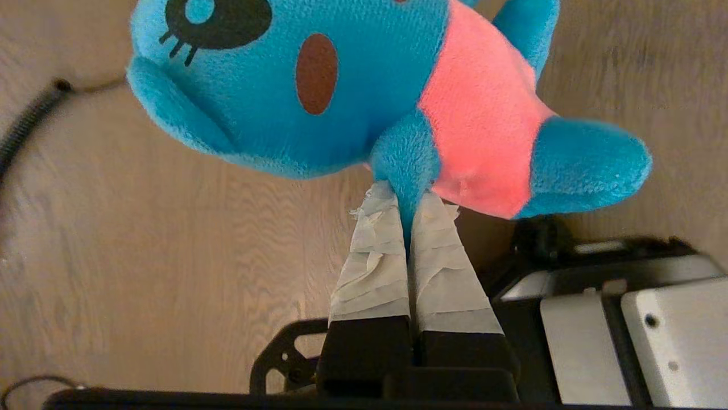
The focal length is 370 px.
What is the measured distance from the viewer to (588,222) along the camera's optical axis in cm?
73.0

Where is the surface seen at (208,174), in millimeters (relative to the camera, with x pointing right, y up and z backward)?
(-283, 65, -672)

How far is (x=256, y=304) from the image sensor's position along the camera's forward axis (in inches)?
29.45

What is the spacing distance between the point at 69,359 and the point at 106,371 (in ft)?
0.252

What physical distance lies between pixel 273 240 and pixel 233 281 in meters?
0.121

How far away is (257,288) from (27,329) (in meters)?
0.473

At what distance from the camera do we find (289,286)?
741 millimetres

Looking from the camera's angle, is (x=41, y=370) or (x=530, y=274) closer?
(x=530, y=274)

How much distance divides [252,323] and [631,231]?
2.607 feet

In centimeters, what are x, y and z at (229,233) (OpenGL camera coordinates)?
(-25.6, -4.4, -70.5)

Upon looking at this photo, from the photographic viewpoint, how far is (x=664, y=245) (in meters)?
0.501

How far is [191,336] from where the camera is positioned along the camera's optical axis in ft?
2.494

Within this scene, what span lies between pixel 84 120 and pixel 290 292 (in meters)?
0.479

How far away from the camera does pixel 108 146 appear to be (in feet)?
2.137

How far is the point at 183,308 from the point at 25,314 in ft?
1.013

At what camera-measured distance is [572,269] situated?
1.553 feet

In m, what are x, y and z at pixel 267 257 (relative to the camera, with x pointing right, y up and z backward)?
(-0.189, -0.092, -0.722)

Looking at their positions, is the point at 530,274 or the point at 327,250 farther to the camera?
the point at 327,250

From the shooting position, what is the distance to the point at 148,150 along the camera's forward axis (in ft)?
2.153

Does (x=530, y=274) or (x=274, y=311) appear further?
(x=274, y=311)

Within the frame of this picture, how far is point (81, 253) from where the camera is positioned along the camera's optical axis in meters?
0.703
